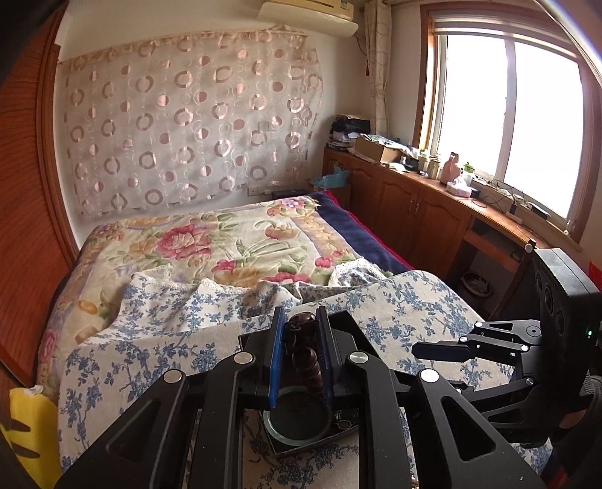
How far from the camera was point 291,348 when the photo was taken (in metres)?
0.121

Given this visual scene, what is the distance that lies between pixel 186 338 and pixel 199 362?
0.044m

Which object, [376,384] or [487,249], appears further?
[487,249]

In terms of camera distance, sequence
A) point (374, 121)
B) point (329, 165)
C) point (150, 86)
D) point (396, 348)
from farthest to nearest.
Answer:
point (329, 165), point (374, 121), point (150, 86), point (396, 348)

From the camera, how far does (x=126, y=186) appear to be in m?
1.441

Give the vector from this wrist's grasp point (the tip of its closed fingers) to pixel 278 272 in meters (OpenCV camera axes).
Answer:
(-0.079, 0.024, 0.707)

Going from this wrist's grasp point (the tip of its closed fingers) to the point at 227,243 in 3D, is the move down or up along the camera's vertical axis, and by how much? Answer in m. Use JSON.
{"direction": "up", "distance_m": 0.091}

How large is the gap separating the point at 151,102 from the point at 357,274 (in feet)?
6.113

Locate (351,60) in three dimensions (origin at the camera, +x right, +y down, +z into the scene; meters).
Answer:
(0.499, -1.919, 1.627)

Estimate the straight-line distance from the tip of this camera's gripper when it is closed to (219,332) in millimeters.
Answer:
201

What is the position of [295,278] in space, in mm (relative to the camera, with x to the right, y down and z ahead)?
(-18, 80, 811)

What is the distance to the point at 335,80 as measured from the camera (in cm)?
171.9

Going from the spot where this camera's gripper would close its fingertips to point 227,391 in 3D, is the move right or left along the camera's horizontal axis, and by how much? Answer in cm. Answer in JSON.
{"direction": "left", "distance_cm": 2.3}

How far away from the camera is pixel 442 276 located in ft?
4.165

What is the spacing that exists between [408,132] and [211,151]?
167.5 centimetres

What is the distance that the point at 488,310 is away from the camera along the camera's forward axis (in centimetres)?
119.2

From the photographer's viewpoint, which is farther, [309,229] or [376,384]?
[309,229]

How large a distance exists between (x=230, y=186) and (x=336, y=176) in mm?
910

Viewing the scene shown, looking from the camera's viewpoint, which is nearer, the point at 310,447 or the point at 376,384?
the point at 376,384

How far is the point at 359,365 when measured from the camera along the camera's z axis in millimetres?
74

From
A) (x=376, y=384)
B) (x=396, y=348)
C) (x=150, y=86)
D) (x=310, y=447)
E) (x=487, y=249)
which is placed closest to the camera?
(x=376, y=384)

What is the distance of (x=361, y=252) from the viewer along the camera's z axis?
100.6 cm

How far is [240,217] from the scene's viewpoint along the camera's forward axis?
1.191 metres

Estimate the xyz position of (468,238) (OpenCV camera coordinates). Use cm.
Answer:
(94.2, -9.8, 104.6)

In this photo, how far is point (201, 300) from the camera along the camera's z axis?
635 mm

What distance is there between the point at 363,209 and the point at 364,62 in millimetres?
1599

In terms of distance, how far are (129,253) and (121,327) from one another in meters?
0.557
